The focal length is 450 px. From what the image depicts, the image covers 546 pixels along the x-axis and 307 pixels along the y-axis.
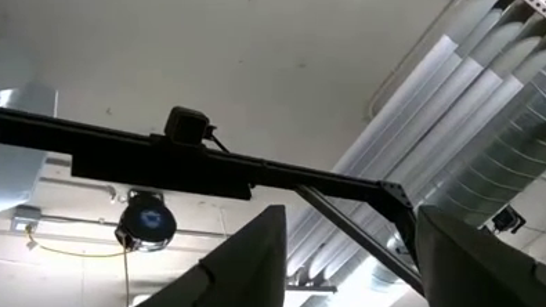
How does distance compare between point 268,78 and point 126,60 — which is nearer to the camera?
point 126,60

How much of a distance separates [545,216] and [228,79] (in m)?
3.361

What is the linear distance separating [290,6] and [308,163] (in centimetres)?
103.2

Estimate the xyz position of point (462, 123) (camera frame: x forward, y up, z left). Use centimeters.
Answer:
(211.2, 14.6, -92.6)

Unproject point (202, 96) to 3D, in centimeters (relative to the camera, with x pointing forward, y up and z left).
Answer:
(226.6, 28.6, 34.2)

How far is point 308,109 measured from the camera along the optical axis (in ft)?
8.160

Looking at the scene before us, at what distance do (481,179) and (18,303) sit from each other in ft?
9.879

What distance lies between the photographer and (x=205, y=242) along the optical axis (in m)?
3.079

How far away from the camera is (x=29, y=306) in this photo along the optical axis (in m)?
3.031

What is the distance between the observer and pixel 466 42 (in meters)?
1.732

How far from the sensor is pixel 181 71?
2.147 m

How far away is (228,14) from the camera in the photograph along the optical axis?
6.597ft

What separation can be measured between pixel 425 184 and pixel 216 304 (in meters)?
2.497

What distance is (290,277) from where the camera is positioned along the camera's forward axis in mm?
2768

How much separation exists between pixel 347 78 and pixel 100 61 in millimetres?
1215

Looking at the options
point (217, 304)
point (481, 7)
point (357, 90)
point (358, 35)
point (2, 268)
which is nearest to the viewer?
point (217, 304)

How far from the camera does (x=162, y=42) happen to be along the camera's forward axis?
6.662 feet

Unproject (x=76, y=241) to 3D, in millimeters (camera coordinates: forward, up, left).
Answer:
(2743, -513, 1139)

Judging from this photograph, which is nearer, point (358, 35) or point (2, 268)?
point (358, 35)

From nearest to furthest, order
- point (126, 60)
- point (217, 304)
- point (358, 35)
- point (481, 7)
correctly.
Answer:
point (217, 304) → point (481, 7) → point (126, 60) → point (358, 35)

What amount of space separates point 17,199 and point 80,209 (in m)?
0.678

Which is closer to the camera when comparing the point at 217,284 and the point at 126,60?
the point at 217,284

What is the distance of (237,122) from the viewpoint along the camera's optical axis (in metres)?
2.420
